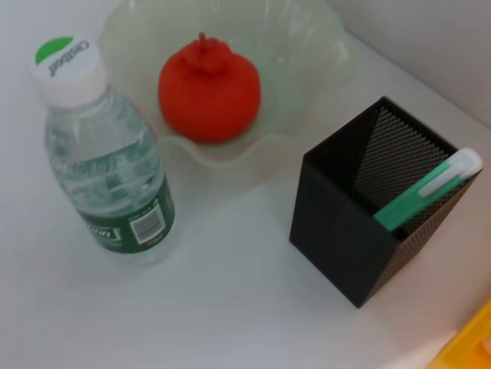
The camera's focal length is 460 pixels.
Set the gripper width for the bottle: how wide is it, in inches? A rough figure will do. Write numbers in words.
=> two inches
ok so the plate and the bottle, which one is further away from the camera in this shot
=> the plate
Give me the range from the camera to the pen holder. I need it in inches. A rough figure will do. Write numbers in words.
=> ten inches
